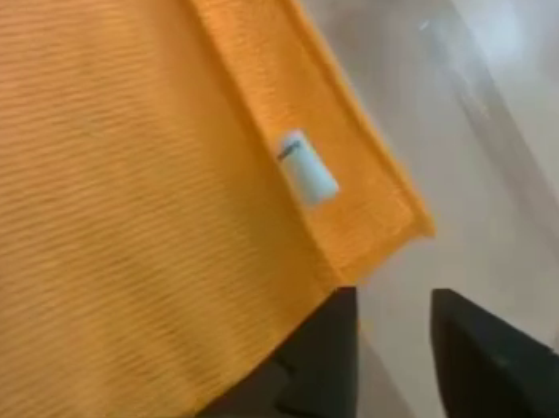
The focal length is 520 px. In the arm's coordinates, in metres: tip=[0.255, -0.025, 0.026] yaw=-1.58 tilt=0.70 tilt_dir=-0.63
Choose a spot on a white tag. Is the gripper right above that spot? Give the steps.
White tag: at (309, 171)
Going straight down, the gripper lands at: (333, 312)
Gap right in the image ≈ -0.012 m
Gap up in the image ≈ 0.036 m
Image right, in the arm's axes = (cos(yaw), sin(yaw)) = (cos(-1.58), sin(-1.58)) = (-0.009, -1.000)
Image up, in the arm's axes = (-sin(yaw), cos(yaw)) = (1.000, -0.009)
Move = gap right * image right + gap up * image up = -0.012 * (-0.009, -1.000) + 0.036 * (1.000, -0.009) = (0.036, 0.012) m
New position = tip + move = (0.255, -0.025) + (0.036, 0.012) = (0.291, -0.013) m
Distance to move = sqrt(0.036^2 + 0.012^2) = 0.038 m
Lined up (within 0.02 m)? 0.038 >= 0.02, so no
